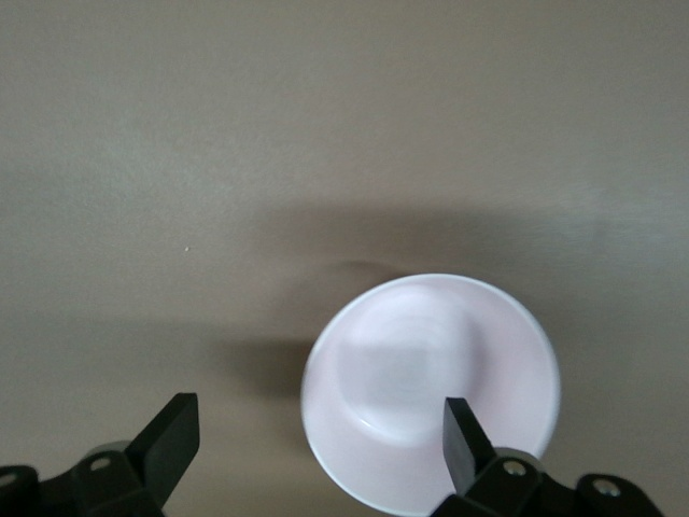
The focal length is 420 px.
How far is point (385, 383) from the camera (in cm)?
23.2
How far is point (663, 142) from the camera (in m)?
0.226
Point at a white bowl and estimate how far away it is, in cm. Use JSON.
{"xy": [422, 339], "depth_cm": 22.9}
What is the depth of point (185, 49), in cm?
20.8
